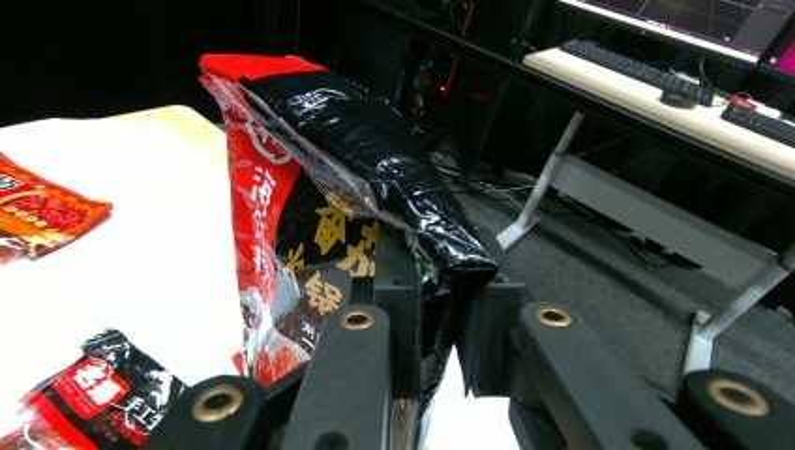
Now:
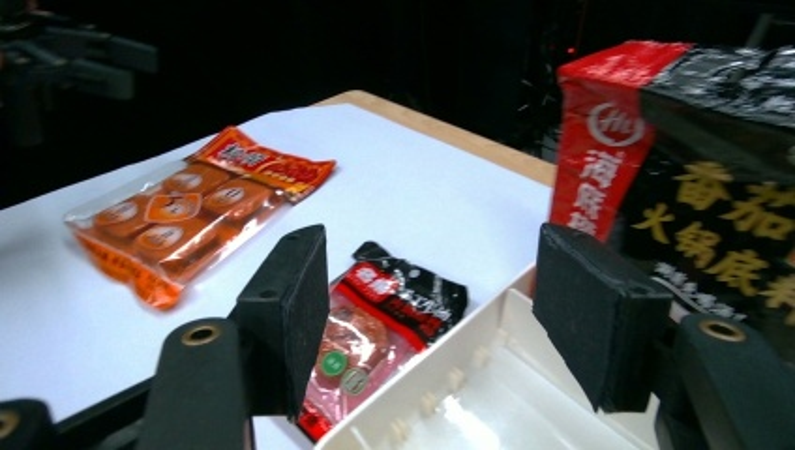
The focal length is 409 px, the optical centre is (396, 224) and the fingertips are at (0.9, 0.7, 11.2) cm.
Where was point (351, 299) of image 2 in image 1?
[48, 416]
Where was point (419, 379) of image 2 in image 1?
out of view
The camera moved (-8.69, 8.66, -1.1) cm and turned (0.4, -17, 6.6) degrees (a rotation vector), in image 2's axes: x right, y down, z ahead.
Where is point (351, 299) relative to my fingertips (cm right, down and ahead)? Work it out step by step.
In image 1: (48, 416)
Lens distortion: small
With the camera's turn undone = (48, 416) rotated by (-0.4, 17, -6.6) degrees = (237, 414)
Disparity in y = 414 - 299 = 115 px
Pixels from centre = 414 - 224 = 190 px
Depth = (focal length * move down - pixels from centre * move ahead) / disparity = (409 * 8.66 - 190 * (-1.1)) / 115 = (3541.94 - (-209)) / 115 = 3750.94 / 115 = 32.6 cm
Right of the camera = (x - centre x) * depth / focal length = (351 - 396) * 32.6 / 409 = -3.6 cm
Down from the camera = (y - centre y) * depth / focal length = (299 - 224) * 32.6 / 409 = 6.0 cm
Offset = (right, down, depth) - fingertips = (-3.6, 6.0, 32.6) - (0.9, 0.7, 11.2) = (-4.5, 5.3, 21.4) cm
Between the fingers? no
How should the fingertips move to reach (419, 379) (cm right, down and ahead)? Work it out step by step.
In image 1: out of view, so can't triangulate
Estimated depth ≈ 24.2 cm
Right of the camera = (x - centre x) * depth / focal length = (419 - 396) * 24.2 / 409 = 1.4 cm
Down from the camera = (y - centre y) * depth / focal length = (379 - 224) * 24.2 / 409 = 9.2 cm
Offset = (right, down, depth) - fingertips = (1.4, 9.2, 24.2) - (0.9, 0.7, 11.2) = (0.5, 8.5, 13.0) cm
Between the fingers? no
